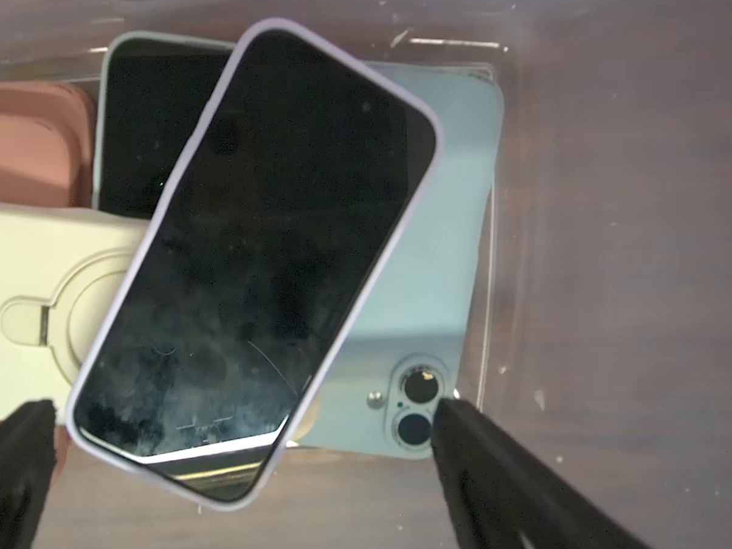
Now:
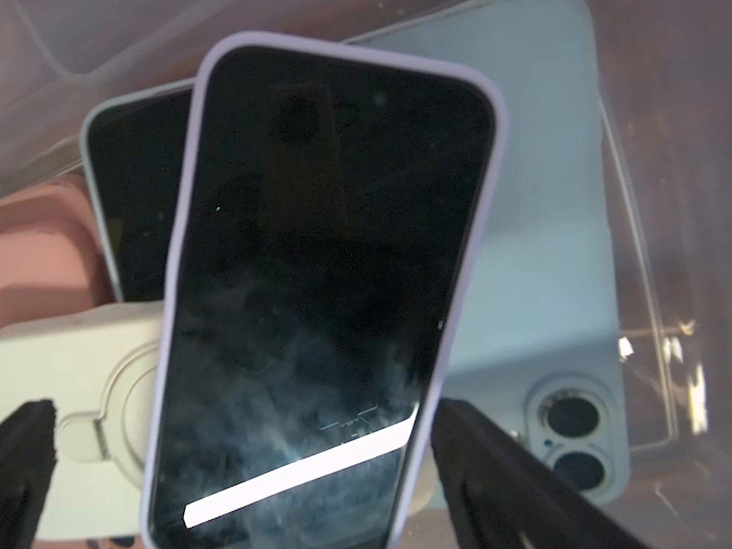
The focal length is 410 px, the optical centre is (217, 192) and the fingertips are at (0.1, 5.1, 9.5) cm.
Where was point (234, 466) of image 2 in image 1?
[170, 365]
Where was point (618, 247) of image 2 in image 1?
[479, 273]
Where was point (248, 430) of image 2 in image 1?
[191, 336]
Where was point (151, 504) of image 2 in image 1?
[84, 387]
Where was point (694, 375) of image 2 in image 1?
[499, 375]
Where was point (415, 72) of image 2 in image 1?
[394, 96]
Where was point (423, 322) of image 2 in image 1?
[349, 276]
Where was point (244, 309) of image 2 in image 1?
[220, 235]
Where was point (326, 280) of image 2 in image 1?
[289, 229]
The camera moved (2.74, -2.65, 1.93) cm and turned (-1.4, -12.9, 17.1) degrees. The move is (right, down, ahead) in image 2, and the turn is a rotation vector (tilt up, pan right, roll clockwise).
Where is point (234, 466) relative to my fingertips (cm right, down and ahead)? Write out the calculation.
Match in image 1: (170, 365)
Lens distortion: small
With the camera's turn undone = (170, 365) rotated by (1.4, 12.9, -17.1) degrees = (313, 348)
Parallax in y = 348 - 466 = -118 px
Pixels from centre = 348 - 192 = 156 px
Depth = (focal length * move down - pixels from centre * move ahead) / parallax = (410 * (-2.65) - 156 * 1.93) / (-118) = (-1086.5 - 301.08) / (-118) = -1387.58 / (-118) = 11.8 cm
Right of the camera ~ 0.5 cm
Down from the camera ~ 7.4 cm
From the fingertips = (right, down, depth) - fingertips = (0.5, 7.4, 11.8) - (0.1, 5.1, 9.5) = (0.4, 2.3, 2.3) cm
Between the fingers? no
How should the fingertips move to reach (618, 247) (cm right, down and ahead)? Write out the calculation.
Match in image 1: (479, 273)
Lens distortion: small
With the camera's turn undone = (479, 273) rotated by (1.4, 12.9, -17.1) degrees = (646, 166)
Parallax in y = 166 - 247 = -81 px
Pixels from centre = 166 - 192 = -26 px
Depth = (focal length * move down - pixels from centre * move ahead) / parallax = (410 * (-2.65) - (-26) * 1.93) / (-81) = (-1086.5 - (-50.18)) / (-81) = -1036.32 / (-81) = 12.8 cm
Right of the camera = (x - centre x) * depth / focal length = (618 - 217) * 12.8 / 410 = 12.5 cm
Down from the camera = (y - centre y) * depth / focal length = (247 - 192) * 12.8 / 410 = 1.7 cm
From the fingertips = (right, down, depth) - fingertips = (12.5, 1.7, 12.8) - (0.1, 5.1, 9.5) = (12.4, -3.4, 3.3) cm
Between the fingers? no
